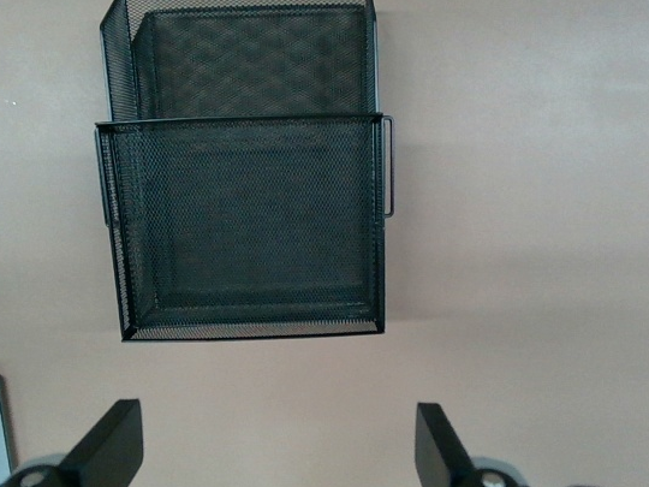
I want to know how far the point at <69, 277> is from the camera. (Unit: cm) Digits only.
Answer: 56.9
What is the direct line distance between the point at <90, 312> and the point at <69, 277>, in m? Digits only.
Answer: 0.051
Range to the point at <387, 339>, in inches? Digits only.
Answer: 23.4
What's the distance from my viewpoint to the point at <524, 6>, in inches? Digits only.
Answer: 20.8
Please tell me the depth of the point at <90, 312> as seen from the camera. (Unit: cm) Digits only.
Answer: 57.7
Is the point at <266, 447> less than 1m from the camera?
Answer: Yes.
